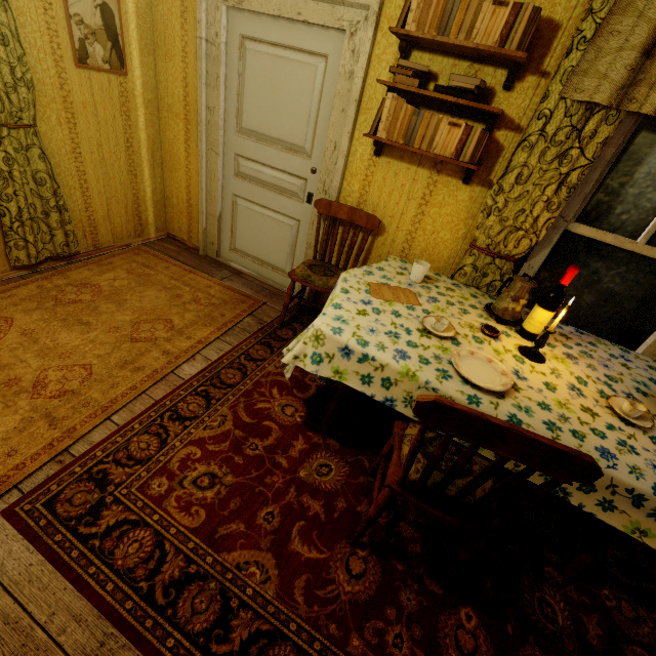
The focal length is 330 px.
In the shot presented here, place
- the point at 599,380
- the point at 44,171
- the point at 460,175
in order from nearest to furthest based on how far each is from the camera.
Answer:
the point at 599,380, the point at 460,175, the point at 44,171

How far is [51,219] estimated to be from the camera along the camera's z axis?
107 inches

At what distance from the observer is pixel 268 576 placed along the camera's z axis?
4.85 feet

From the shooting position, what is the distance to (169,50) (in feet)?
9.52

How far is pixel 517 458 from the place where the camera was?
104 cm

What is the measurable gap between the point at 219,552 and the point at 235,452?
52cm

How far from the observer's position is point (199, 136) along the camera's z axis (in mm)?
3086

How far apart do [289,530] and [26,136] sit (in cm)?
321

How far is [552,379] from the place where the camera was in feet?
5.53

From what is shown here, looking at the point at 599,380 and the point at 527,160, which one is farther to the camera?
the point at 527,160

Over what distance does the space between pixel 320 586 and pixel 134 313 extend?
93.1 inches

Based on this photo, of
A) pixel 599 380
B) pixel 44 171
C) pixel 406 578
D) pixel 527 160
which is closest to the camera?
pixel 406 578

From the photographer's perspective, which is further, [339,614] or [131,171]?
[131,171]

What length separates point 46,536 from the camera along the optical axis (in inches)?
56.1

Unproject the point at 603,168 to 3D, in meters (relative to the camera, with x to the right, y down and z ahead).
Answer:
(1.64, -0.95, 1.96)

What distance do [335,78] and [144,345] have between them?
2.45m

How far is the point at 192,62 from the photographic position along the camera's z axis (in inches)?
112

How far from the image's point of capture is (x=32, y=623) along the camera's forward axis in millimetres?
1220

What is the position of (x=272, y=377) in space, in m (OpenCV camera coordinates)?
(-0.42, 0.37, 2.46)

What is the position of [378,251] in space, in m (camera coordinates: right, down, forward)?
(0.44, -0.66, 2.83)

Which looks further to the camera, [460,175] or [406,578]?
[460,175]

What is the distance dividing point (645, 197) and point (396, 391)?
1.96m

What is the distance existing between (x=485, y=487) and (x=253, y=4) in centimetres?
347
